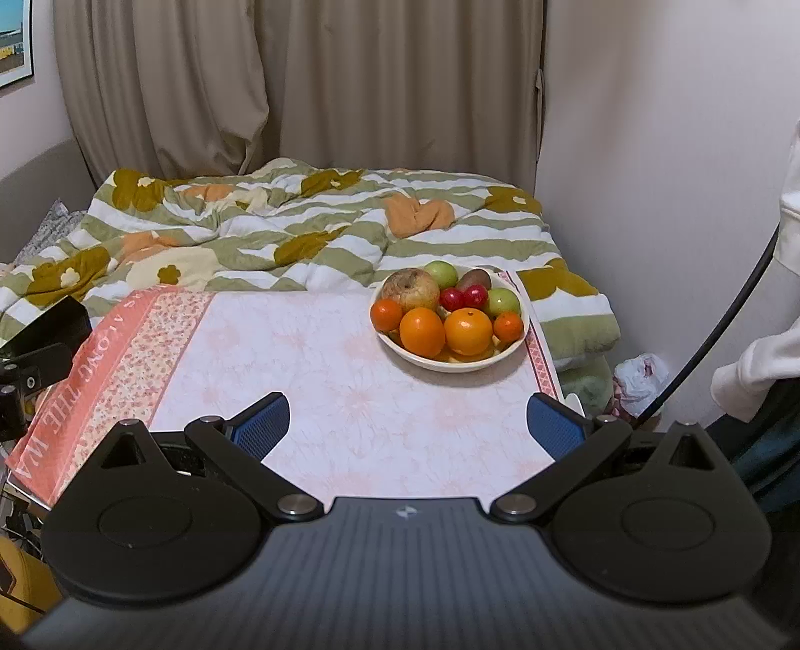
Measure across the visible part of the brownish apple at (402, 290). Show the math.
Real size ≈ 7.1 cm
Edges: (381, 290), (439, 290)
Size in the image = 439 - 381 = 58 px
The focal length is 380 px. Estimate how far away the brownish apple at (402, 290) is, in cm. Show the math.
Distance = focal length · real size / size in the image = 380 · 7.1 / 58 = 46.5 cm
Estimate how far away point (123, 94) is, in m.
1.09
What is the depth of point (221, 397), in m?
0.39
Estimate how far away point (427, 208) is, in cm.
107.8
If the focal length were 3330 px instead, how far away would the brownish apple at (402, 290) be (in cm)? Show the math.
Distance = focal length · real size / size in the image = 3330 · 7.1 / 58 = 407.6 cm
